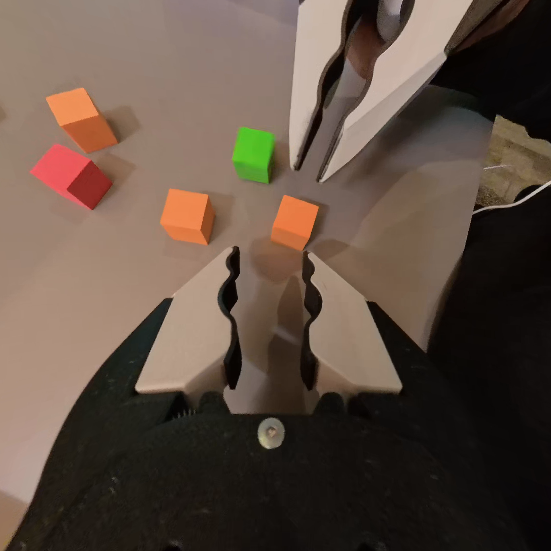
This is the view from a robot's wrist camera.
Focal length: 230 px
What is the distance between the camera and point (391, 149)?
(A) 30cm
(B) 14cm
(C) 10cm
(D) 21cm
(D) 21cm
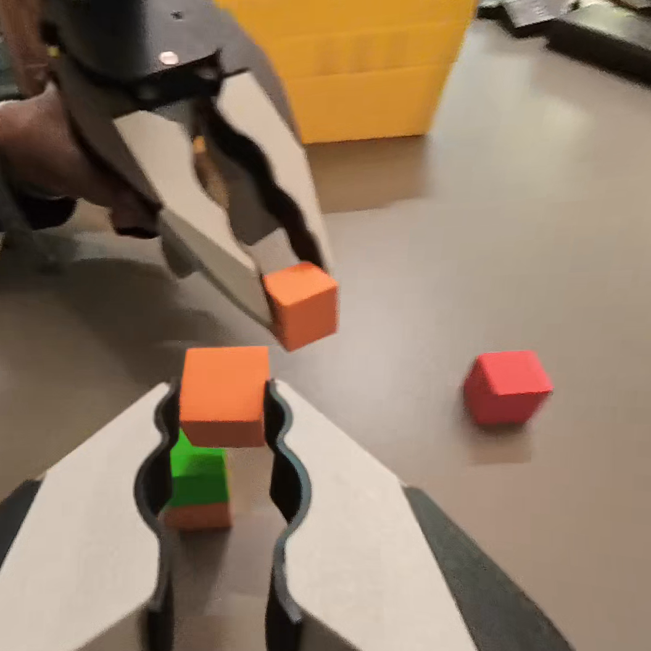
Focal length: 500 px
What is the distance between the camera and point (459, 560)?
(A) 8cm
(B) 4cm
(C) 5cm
(A) 8cm
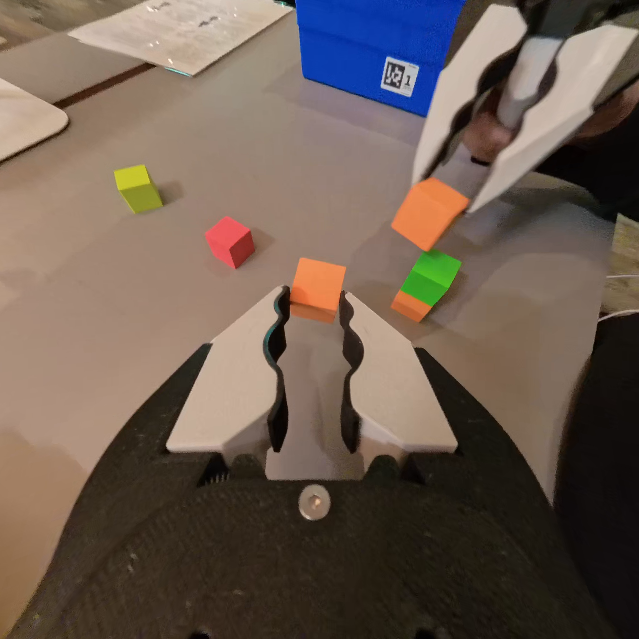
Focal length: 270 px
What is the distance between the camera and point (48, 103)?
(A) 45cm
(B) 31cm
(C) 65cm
(B) 31cm
